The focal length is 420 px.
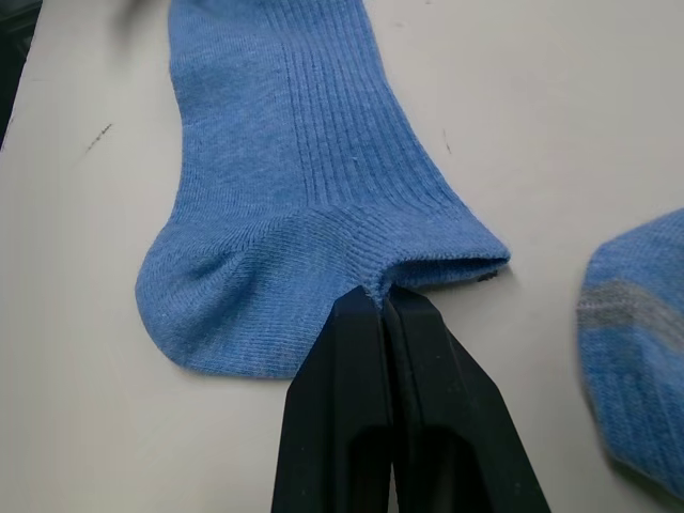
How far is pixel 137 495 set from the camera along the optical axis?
0.100 meters

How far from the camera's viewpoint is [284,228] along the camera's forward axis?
11.7cm

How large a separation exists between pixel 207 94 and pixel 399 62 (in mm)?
72

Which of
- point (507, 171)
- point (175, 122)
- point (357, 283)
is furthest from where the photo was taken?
point (175, 122)

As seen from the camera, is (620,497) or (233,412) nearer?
(620,497)

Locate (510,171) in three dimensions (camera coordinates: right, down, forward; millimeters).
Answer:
(51, -26, 123)

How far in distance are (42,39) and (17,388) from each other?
175 millimetres

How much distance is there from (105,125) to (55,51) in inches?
2.62

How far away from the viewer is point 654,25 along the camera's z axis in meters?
0.146

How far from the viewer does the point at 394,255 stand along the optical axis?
0.097m

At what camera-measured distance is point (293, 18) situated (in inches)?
6.68

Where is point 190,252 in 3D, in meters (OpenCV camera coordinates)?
(-0.042, -0.001, 0.117)

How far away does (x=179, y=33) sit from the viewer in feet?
0.569

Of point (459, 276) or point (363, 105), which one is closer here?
point (459, 276)

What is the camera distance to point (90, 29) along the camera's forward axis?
0.651 feet

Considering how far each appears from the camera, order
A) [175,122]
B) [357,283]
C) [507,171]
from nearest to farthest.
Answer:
[357,283] < [507,171] < [175,122]

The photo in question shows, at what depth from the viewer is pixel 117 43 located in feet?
0.623

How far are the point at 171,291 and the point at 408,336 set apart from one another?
0.237ft

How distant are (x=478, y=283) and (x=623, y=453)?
0.046m

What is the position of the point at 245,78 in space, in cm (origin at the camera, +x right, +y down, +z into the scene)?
(-3.5, -6.6, 15.4)

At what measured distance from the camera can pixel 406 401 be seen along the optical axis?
0.061m

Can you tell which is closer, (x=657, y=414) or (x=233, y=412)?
(x=657, y=414)

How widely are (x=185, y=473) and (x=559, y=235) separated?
0.371 feet
